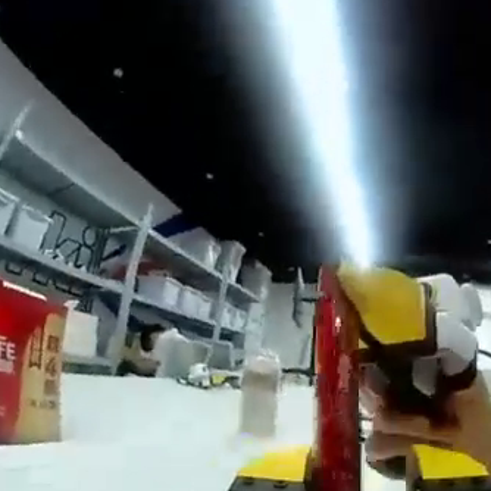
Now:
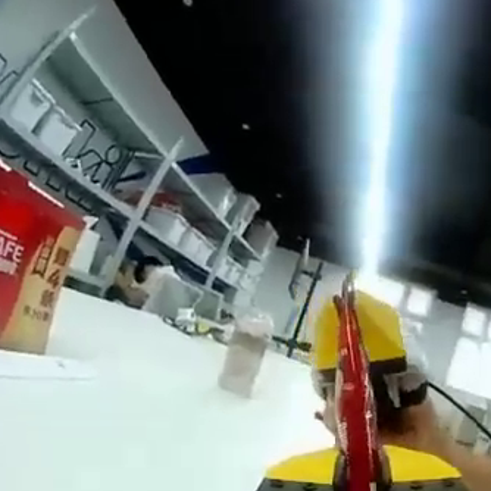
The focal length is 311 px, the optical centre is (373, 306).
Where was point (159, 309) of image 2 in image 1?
[171, 372]
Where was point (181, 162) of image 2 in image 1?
[157, 227]
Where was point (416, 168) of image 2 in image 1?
[384, 169]
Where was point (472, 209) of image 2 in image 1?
[449, 193]
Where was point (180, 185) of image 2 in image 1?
[162, 250]
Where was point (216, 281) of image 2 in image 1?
[223, 331]
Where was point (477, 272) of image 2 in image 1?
[471, 253]
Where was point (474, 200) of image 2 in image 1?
[448, 184]
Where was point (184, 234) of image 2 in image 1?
[179, 294]
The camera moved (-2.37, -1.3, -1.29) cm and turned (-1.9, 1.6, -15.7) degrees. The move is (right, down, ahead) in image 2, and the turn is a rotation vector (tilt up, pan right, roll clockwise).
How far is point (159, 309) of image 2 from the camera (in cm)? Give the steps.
Same point in image 1: (171, 372)
Lens distortion: too large to triangulate
Depth by eye ~ 170.0 cm
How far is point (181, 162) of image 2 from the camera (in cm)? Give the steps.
Same point in image 1: (157, 227)
Lens distortion: too large to triangulate
Depth by eye ~ 263.7 cm
